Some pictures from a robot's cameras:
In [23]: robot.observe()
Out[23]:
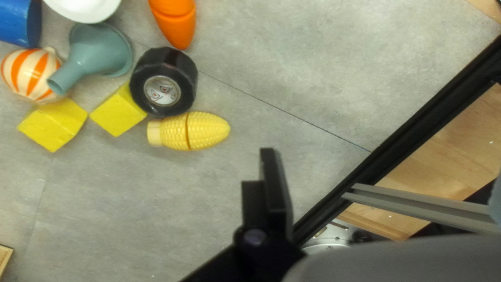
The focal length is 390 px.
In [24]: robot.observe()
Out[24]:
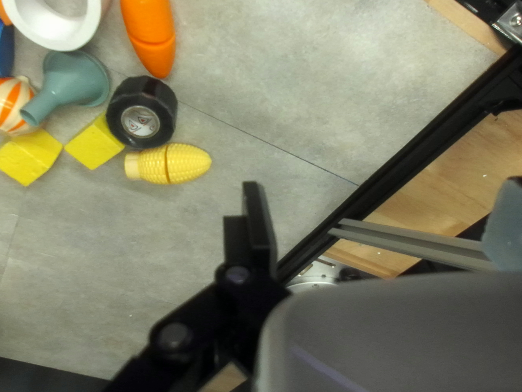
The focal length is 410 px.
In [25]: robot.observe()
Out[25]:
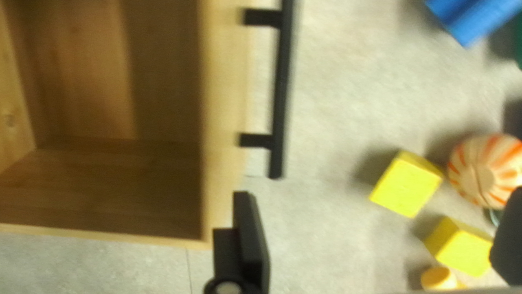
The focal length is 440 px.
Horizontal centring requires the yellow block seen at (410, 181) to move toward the left.
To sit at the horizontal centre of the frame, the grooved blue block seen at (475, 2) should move left.
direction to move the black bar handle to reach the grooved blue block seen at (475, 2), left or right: right
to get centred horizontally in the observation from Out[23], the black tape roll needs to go right.
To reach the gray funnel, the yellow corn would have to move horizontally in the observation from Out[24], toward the left.
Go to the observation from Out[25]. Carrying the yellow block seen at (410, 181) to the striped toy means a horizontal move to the right in the frame.
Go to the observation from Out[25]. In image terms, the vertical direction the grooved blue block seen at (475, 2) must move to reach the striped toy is down.
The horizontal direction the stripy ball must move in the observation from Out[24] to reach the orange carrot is right.
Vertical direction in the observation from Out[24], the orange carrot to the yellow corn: down.
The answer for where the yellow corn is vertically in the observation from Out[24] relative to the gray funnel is down.
